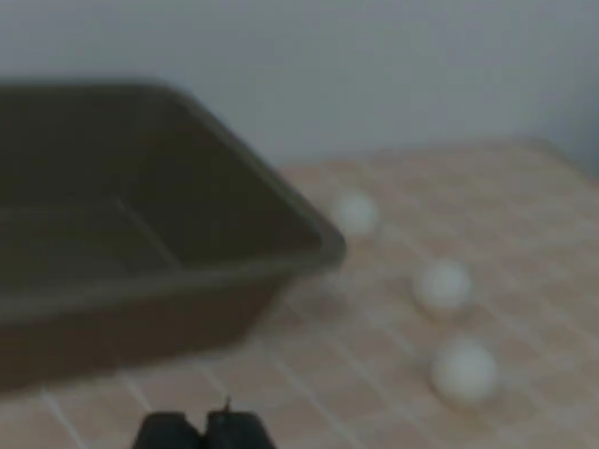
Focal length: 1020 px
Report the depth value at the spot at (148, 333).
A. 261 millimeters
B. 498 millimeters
B.
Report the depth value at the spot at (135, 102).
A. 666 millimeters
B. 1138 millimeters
A.
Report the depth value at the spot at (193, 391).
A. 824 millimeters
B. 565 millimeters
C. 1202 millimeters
B.
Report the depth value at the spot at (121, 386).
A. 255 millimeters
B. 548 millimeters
B.
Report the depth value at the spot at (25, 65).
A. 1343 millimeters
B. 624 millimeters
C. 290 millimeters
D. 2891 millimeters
B.
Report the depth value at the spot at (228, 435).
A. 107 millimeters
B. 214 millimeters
A.
